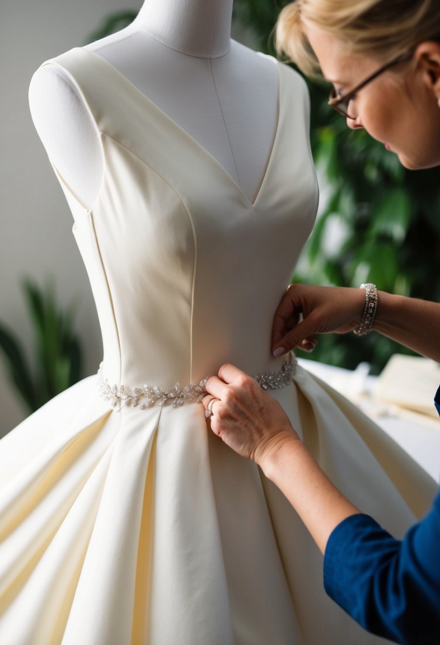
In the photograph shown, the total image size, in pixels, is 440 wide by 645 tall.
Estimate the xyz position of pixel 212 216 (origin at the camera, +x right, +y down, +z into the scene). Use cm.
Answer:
(-1, -14, 77)

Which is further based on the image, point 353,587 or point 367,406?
point 367,406

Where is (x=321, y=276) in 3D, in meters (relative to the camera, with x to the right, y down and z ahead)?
(0.41, -0.19, 2.44)

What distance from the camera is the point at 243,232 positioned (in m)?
0.80

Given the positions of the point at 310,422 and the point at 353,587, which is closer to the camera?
the point at 353,587

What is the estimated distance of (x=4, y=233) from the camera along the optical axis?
1.90 meters

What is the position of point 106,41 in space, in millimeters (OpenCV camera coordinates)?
(-153, -380, 817)

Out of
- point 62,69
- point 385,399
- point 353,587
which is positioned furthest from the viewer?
point 385,399

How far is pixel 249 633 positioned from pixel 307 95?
822 mm

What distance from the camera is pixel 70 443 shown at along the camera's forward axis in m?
0.83

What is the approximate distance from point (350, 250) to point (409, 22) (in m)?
1.88

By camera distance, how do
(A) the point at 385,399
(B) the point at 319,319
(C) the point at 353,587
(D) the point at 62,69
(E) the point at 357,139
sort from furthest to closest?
(E) the point at 357,139
(A) the point at 385,399
(B) the point at 319,319
(D) the point at 62,69
(C) the point at 353,587

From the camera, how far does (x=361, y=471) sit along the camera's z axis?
962 millimetres

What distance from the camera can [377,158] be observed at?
2.25 meters

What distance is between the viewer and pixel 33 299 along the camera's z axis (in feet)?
6.01

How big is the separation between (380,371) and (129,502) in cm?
201

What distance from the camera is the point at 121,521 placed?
739 millimetres

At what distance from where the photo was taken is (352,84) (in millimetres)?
688

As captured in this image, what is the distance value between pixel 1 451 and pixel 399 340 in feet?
2.21

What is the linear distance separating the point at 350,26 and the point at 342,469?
0.62 m

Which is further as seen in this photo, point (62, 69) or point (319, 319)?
point (319, 319)

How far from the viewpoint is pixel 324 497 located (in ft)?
2.21

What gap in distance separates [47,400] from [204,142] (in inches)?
51.7
